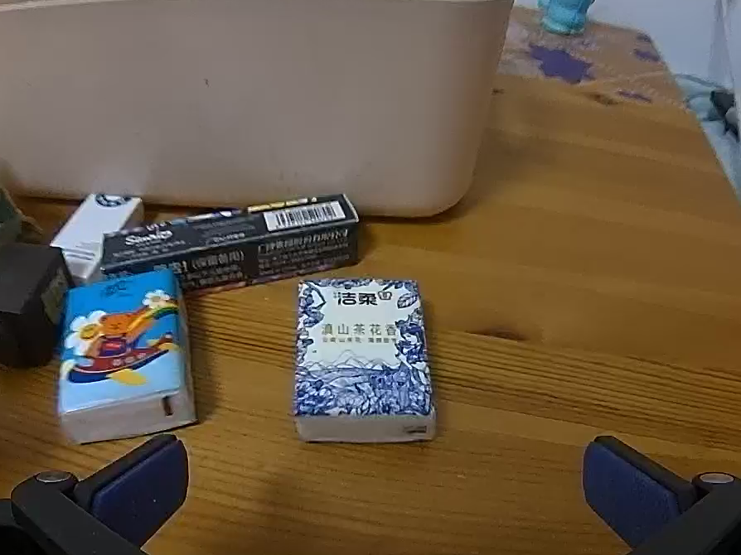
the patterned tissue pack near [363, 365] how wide 0.046 m
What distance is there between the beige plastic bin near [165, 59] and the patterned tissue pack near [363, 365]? 0.148 m
